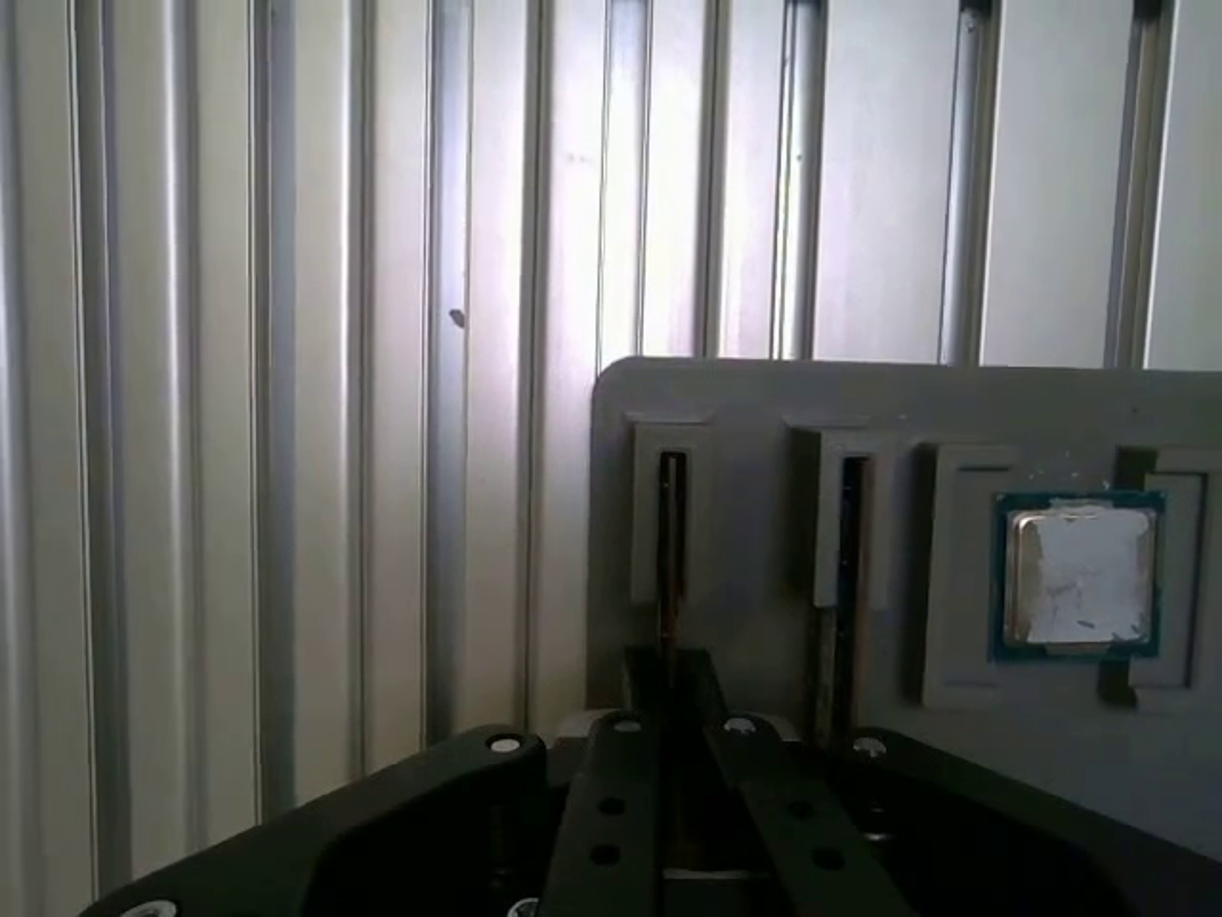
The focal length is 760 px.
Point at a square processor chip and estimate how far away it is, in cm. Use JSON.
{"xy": [1075, 562], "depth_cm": 15.7}
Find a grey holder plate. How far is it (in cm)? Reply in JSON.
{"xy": [1121, 736], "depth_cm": 17.3}
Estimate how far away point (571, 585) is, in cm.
17.5
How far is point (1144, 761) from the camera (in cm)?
17.3
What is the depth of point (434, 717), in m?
0.18
